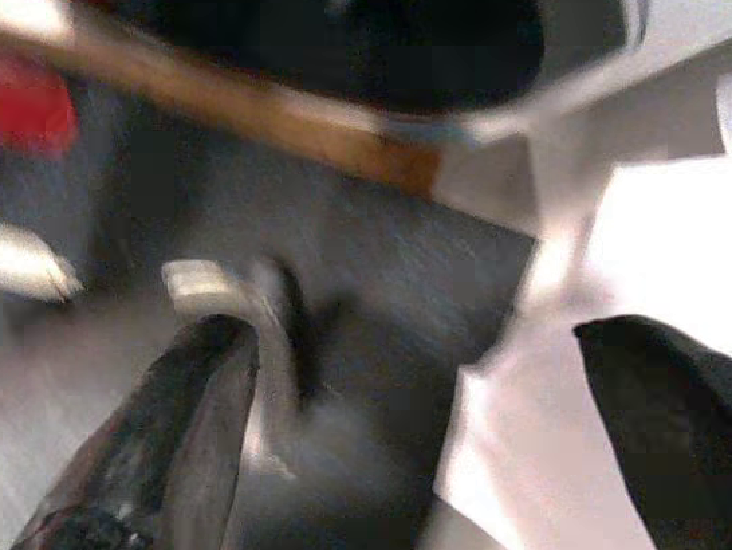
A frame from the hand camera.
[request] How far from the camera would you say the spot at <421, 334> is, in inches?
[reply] 25.6 inches
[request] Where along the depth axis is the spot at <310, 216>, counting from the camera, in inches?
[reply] 24.5 inches
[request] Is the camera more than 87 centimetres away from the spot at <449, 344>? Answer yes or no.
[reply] no
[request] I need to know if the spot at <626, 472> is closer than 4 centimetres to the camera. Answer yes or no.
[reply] no
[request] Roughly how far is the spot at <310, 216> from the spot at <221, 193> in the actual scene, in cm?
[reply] 10.4 centimetres
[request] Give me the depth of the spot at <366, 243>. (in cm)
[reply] 63.1 centimetres
